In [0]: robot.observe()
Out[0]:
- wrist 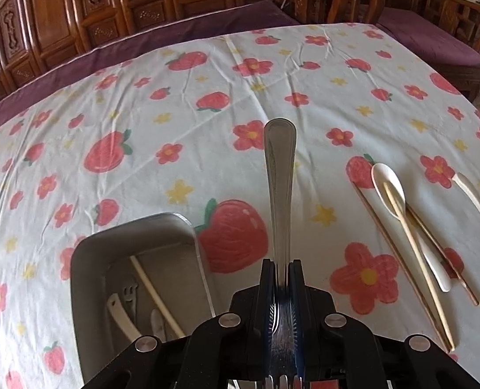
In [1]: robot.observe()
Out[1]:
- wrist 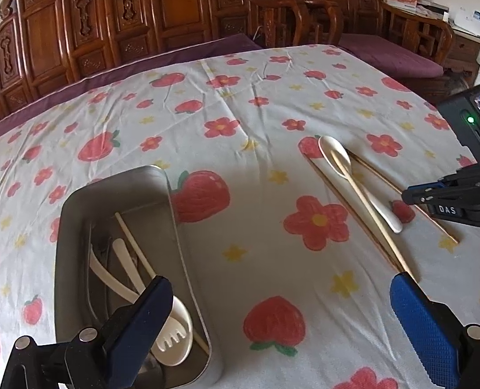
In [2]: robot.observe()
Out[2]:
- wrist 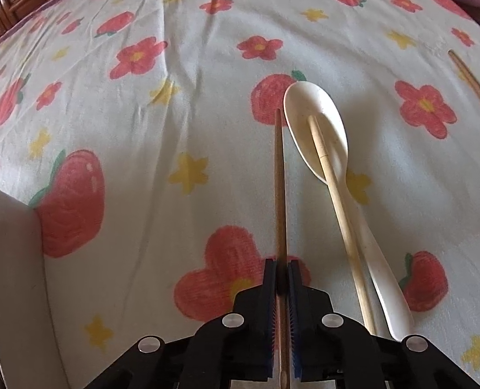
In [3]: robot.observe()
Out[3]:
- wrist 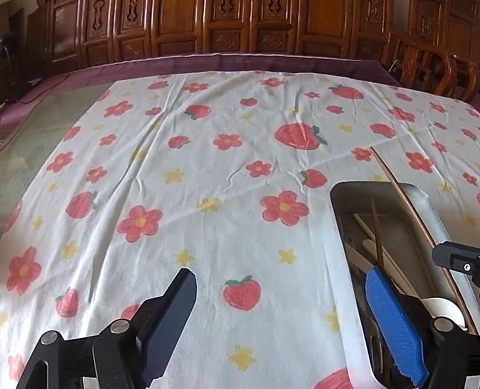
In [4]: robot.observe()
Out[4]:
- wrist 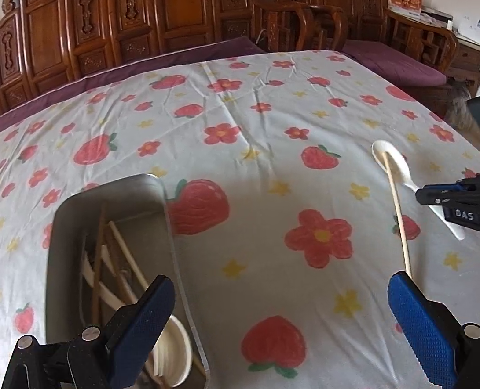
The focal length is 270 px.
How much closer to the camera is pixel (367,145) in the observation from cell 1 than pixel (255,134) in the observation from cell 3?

3.1 in

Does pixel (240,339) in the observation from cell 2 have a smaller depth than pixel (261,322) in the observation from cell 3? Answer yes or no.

yes

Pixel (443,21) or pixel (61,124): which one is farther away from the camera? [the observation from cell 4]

pixel (443,21)

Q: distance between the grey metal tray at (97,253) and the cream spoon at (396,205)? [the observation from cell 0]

11.9 in

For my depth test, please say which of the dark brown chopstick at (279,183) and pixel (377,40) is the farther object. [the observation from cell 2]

pixel (377,40)

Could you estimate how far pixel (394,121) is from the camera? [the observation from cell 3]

18.6 in

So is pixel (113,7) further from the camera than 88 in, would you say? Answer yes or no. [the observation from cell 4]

no

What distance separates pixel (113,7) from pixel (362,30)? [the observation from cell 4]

51.5 in

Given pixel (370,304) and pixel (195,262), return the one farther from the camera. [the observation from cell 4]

pixel (195,262)

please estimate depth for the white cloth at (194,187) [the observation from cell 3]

13.5 in

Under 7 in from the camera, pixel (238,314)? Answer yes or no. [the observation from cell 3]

no

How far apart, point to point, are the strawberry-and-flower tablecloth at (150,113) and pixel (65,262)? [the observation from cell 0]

9.7 in

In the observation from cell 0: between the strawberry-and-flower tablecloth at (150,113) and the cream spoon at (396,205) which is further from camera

the strawberry-and-flower tablecloth

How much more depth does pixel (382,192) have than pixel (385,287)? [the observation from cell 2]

1.0 in

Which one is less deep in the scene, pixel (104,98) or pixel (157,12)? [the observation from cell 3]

pixel (104,98)

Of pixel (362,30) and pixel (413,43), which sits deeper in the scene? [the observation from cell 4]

pixel (362,30)

